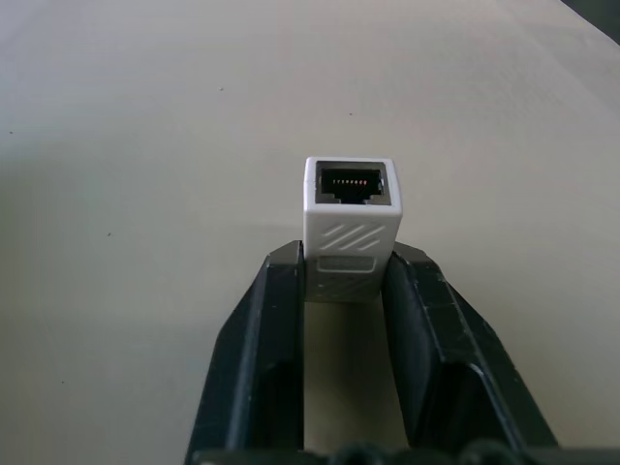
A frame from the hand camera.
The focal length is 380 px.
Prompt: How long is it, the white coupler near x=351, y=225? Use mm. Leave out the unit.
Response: 36

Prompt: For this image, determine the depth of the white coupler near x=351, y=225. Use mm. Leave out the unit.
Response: 81

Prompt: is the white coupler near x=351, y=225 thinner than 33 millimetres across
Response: Yes.

